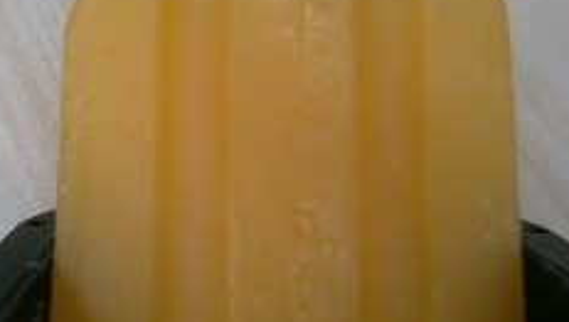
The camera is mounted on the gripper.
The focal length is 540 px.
What's the camera depth reading for pixel (245, 143)? [centimetres] A rough figure will do.
=> 7 centimetres
What's the camera depth reading for pixel (395, 296)? [centimetres] A rough figure will do.
=> 7 centimetres
What's the camera depth reading for pixel (454, 242)? [centimetres] A rough figure will do.
=> 7 centimetres
